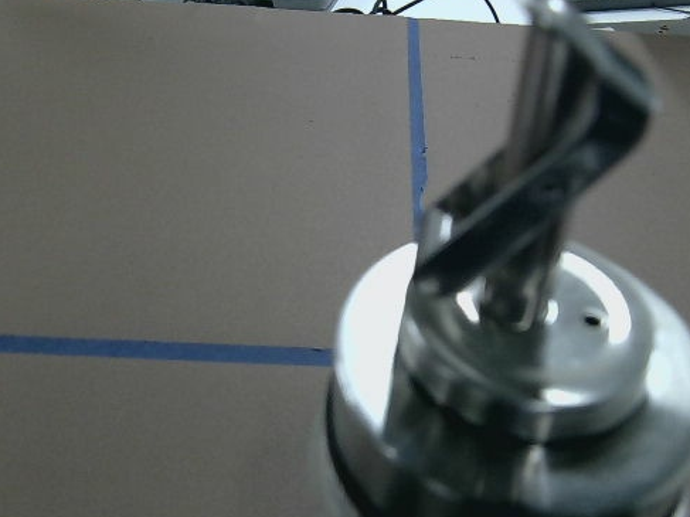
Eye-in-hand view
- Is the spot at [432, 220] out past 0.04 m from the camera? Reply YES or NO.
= YES.
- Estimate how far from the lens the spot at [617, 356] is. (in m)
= 0.080
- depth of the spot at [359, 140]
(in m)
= 0.436
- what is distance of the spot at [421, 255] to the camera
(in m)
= 0.080
